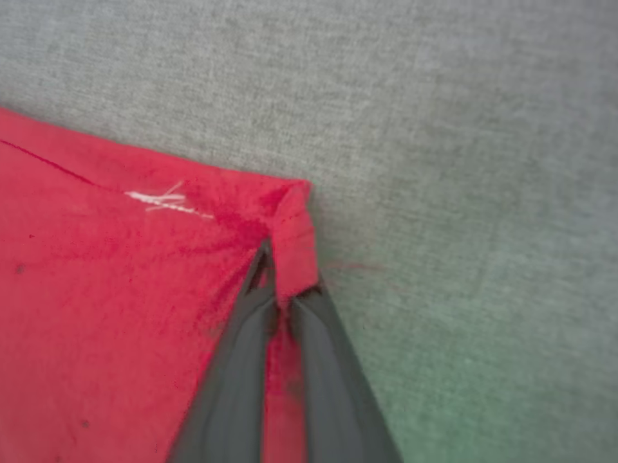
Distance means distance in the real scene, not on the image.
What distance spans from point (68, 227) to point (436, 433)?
13.5 cm

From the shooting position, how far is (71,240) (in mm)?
102

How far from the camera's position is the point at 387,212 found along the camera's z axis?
90 millimetres

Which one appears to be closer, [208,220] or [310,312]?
[310,312]

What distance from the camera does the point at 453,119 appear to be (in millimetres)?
87

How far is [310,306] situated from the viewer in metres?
0.07

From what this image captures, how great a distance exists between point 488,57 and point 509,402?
0.308 ft

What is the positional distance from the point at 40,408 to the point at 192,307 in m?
0.08

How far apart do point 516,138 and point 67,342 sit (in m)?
0.15

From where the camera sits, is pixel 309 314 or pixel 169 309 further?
pixel 169 309

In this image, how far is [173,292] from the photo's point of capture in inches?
3.84

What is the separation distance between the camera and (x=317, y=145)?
9.0 centimetres

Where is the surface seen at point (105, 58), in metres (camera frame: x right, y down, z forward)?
(-0.068, -0.058, 0.097)

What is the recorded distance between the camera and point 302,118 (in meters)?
0.09

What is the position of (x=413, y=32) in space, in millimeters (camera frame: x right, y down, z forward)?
(28, -54, 87)

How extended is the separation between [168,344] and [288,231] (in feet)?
0.19

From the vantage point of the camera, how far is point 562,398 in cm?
9.0

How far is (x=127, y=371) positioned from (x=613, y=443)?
147mm

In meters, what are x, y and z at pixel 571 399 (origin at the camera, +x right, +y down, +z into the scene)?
(0.072, 0.046, 0.089)

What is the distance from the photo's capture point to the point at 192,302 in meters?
0.10
